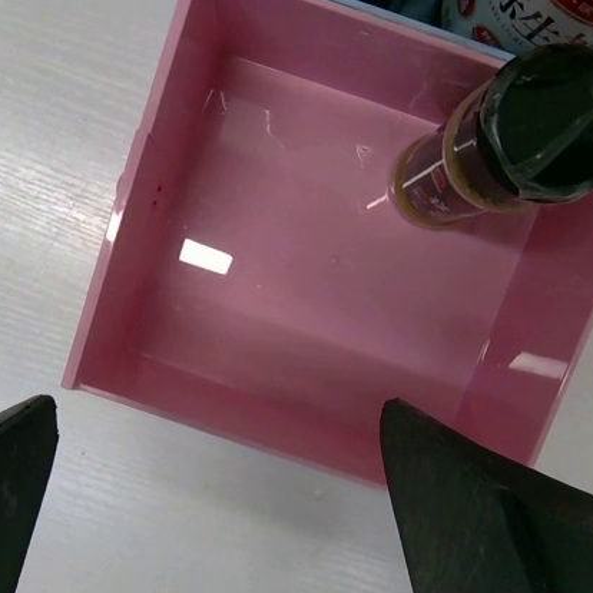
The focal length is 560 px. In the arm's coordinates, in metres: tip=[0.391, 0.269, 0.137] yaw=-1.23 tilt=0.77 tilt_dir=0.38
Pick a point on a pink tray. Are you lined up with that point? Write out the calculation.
Pink tray: at (142, 214)
Going straight down, the gripper lands at: (237, 355)
Error right in the image ≈ -0.033 m
Error up in the image ≈ 0.059 m
Image right, in the arm's axes = (cos(yaw), sin(yaw)) = (cos(-1.23), sin(-1.23)) = (0.334, -0.942)
Image up, in the arm's axes = (-sin(yaw), cos(yaw)) = (0.942, 0.334)
Move = error right × image right + error up × image up = -0.033 × (0.334, -0.942) + 0.059 × (0.942, 0.334) = (0.045, 0.051) m
Target = tip + move = (0.391, 0.269) + (0.045, 0.051) = (0.436, 0.320) m
Length of the move = √(0.045² + 0.051²) = 0.068 m
Lined up (within 0.02 m)? 0.068 ≥ 0.02, so no
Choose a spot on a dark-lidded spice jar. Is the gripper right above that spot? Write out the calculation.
Dark-lidded spice jar: at (512, 135)
Going straight down, the gripper lands at: (237, 355)
Error right in the image ≈ 0.077 m
Error up in the image ≈ 0.073 m
Image right, in the arm's axes = (cos(yaw), sin(yaw)) = (cos(-1.23), sin(-1.23)) = (0.334, -0.942)
Image up, in the arm's axes = (-sin(yaw), cos(yaw)) = (0.942, 0.334)
Move = error right × image right + error up × image up = 0.077 × (0.334, -0.942) + 0.073 × (0.942, 0.334) = (0.094, -0.048) m
Target = tip + move = (0.391, 0.269) + (0.094, -0.048) = (0.485, 0.221) m
Length of the move = √(0.094² + (-0.048)²) = 0.106 m
Lined up (within 0.02 m)? 0.106 ≥ 0.02, so no
